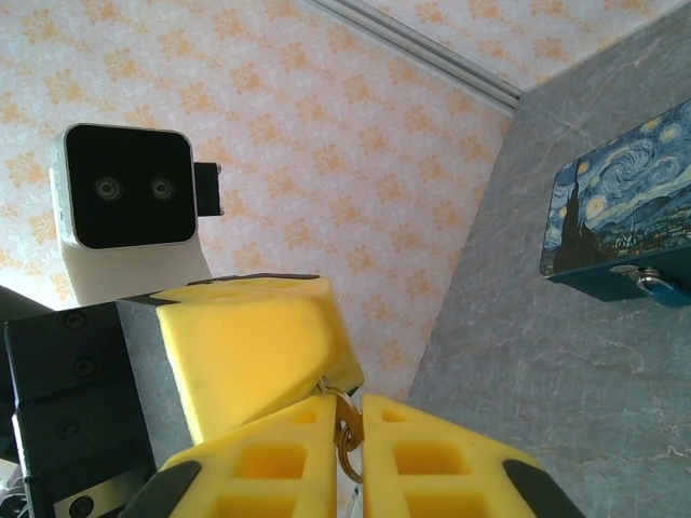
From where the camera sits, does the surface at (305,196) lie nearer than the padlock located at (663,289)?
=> No
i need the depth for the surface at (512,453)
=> Estimated at 6.7 centimeters.
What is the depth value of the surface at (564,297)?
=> Somewhere near 47.5 centimeters.
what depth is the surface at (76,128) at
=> Depth: 13.8 centimeters.
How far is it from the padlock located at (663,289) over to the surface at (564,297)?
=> Around 14.0 centimeters.
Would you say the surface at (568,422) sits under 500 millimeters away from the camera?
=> Yes
